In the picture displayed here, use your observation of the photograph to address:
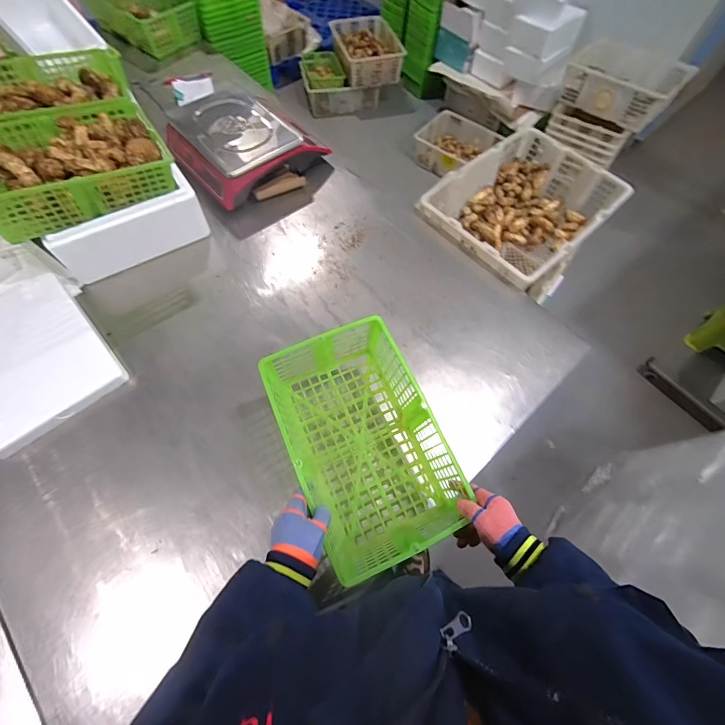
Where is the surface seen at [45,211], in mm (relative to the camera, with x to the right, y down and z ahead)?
(-574, -273, 648)

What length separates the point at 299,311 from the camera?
77.3 centimetres

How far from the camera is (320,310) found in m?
0.778

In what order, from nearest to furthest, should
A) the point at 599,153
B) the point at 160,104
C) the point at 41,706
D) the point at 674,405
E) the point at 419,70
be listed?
the point at 41,706 → the point at 160,104 → the point at 674,405 → the point at 599,153 → the point at 419,70

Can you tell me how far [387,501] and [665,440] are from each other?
1.392 m

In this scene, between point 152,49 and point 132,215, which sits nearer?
point 132,215

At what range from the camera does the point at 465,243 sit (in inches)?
34.37

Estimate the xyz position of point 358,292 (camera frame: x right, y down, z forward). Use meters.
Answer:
(-0.010, -0.159, 0.806)

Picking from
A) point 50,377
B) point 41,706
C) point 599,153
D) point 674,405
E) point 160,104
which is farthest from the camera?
point 599,153

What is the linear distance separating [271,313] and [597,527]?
3.517 feet

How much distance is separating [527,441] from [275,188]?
1.234m

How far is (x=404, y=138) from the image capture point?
190.5 centimetres

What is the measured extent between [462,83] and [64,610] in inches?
103.38

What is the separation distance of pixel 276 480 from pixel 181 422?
0.208m

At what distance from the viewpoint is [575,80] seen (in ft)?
5.321

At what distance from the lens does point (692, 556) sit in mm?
778

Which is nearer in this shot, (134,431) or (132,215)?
(134,431)

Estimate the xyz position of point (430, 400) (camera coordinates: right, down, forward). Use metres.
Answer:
(0.136, 0.075, 0.715)

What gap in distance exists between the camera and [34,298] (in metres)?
0.684

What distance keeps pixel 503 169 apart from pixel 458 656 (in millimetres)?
1173

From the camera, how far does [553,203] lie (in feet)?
3.414

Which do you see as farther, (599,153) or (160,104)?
(599,153)

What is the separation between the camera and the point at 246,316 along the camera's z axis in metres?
0.757
